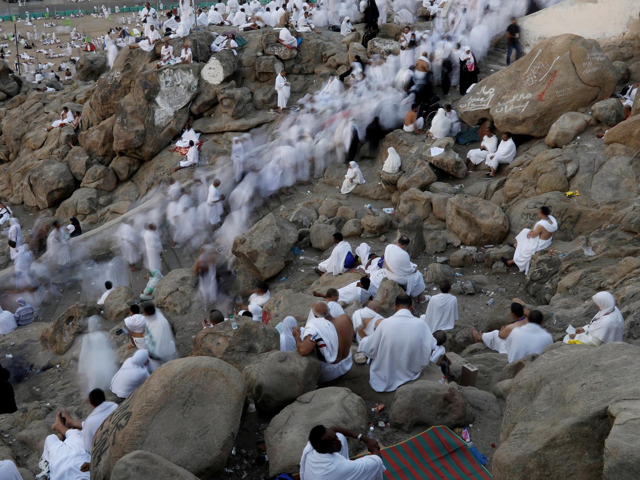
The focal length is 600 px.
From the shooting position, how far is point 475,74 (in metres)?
13.5

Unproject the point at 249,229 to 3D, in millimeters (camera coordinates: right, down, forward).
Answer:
(-1199, -179, 10140)

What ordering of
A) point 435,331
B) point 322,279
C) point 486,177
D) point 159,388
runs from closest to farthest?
point 159,388 → point 435,331 → point 322,279 → point 486,177

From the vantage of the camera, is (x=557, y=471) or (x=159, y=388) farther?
(x=159, y=388)

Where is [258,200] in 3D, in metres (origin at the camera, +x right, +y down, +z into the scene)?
(-1.26, -0.81, 12.24)

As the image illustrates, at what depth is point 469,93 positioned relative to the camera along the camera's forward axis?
1218 centimetres

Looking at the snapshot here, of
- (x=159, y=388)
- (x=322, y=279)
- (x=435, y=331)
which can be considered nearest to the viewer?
(x=159, y=388)

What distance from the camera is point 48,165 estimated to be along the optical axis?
14.5 meters

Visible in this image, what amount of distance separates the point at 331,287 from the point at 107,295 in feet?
13.8

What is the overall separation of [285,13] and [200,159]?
6.04 metres

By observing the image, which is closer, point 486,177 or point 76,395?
point 76,395

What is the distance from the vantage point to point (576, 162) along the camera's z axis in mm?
9663

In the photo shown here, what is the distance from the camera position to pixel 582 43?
35.9 ft

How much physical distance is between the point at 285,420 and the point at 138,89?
11323 mm

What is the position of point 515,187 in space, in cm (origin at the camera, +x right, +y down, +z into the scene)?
(315, -87, 1002)

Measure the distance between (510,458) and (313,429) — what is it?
126 centimetres

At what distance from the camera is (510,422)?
3.91 m

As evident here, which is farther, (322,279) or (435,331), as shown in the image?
(322,279)

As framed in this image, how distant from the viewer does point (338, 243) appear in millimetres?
8945

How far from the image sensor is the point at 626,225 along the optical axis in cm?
836

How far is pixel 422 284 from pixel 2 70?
19533 millimetres

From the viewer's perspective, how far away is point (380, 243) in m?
9.91

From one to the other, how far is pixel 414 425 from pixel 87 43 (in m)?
36.0
